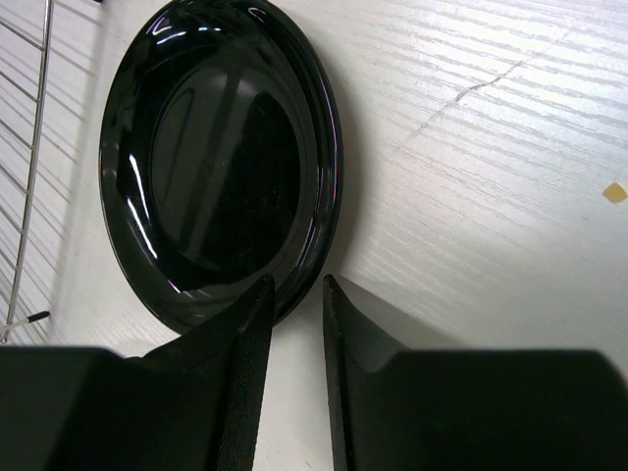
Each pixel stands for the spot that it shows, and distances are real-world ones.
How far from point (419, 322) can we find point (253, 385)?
64 mm

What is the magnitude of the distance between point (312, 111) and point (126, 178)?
0.391ft

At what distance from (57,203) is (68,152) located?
4.2 cm

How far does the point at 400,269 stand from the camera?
5.47 inches

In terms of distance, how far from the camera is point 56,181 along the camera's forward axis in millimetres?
279

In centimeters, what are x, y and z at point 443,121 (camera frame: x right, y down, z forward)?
(4.2, -4.0, 12.6)

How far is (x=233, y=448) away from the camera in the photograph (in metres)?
0.079

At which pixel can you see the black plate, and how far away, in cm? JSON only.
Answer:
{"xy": [221, 158], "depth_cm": 17.4}

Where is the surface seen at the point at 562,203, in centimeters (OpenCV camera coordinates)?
(7.2, -1.1, 11.0)

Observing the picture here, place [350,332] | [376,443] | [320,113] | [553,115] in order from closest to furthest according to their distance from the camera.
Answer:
1. [376,443]
2. [350,332]
3. [553,115]
4. [320,113]

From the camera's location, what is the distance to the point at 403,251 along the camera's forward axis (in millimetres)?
138

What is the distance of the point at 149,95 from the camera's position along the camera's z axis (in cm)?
18.5

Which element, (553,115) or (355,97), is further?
(355,97)

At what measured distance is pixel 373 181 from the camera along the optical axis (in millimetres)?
142

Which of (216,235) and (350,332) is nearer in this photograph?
(350,332)

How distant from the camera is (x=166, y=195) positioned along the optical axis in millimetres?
197

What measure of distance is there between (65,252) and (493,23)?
300 millimetres

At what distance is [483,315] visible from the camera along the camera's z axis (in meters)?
0.125
